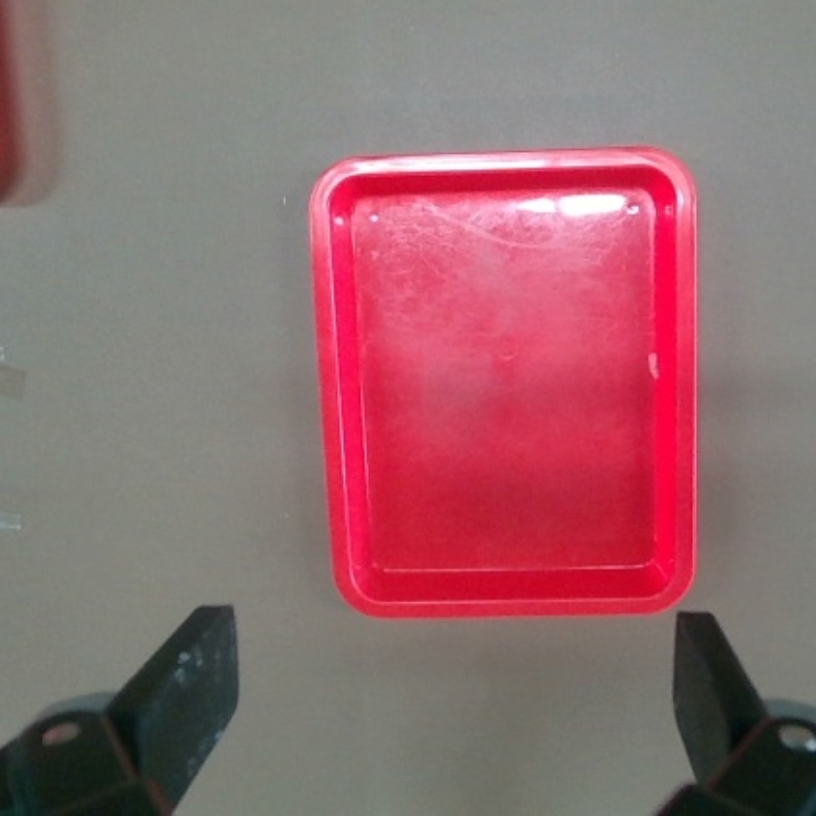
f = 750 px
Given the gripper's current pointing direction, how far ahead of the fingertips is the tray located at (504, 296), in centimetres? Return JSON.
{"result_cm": 39.1}

